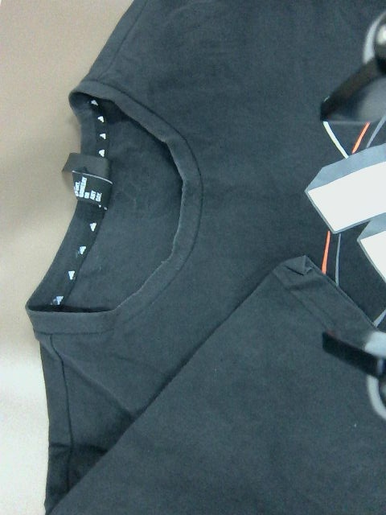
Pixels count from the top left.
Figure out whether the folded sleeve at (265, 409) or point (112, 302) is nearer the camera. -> the folded sleeve at (265, 409)
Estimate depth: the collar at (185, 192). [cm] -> ~29.5 centimetres
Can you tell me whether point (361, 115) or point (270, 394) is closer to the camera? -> point (361, 115)
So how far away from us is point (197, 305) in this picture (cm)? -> ~27.1 centimetres
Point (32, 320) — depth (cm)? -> ~28.1 centimetres
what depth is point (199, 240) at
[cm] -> ~28.3 centimetres
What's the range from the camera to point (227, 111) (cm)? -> ~30.5 centimetres
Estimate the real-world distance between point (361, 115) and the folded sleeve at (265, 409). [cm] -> ~18.2 centimetres
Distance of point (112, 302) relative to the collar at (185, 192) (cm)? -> ~10.3 centimetres
